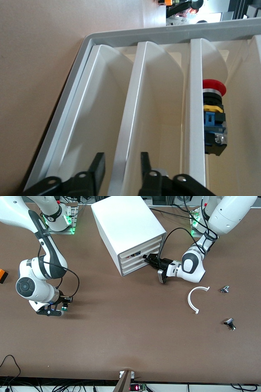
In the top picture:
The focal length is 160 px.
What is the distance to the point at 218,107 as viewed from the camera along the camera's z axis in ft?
0.52

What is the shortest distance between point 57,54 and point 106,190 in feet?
0.52

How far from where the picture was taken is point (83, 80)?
0.644 ft

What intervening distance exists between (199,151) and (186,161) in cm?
1.5

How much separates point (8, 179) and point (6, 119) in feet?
0.17

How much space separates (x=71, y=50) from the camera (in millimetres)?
205

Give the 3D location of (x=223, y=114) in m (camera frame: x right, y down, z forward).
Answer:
(0.092, 0.016, 0.158)

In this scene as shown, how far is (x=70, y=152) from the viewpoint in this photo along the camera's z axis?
0.17m

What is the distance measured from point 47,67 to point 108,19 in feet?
0.59

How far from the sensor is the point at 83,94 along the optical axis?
0.619 ft

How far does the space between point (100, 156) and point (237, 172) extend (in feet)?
0.49

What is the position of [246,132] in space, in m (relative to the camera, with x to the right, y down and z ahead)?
(0.123, 0.037, 0.167)

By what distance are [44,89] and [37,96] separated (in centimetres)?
1.1

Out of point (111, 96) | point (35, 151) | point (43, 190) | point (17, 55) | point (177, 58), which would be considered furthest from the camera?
point (111, 96)

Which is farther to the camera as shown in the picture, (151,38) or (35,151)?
(151,38)

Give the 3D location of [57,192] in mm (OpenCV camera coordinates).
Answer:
(-48, 62, 105)

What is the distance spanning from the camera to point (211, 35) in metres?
0.19

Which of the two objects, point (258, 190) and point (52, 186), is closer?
point (52, 186)

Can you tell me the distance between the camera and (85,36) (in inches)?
9.09

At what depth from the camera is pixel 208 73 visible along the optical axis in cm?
22.2

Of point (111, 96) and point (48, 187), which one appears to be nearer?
point (48, 187)

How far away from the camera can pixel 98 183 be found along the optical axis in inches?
5.36

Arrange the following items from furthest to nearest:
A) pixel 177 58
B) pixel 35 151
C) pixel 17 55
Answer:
pixel 177 58 → pixel 35 151 → pixel 17 55
